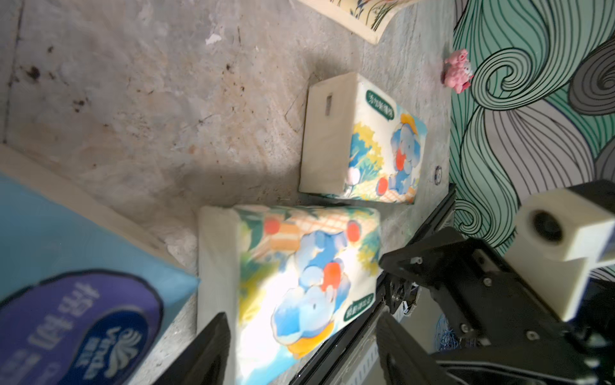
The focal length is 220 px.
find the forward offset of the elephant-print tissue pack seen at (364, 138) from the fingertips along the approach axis 10.1 centimeters
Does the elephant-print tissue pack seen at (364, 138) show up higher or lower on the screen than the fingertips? Higher
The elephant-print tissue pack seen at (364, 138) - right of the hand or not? Yes
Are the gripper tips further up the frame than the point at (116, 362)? Yes
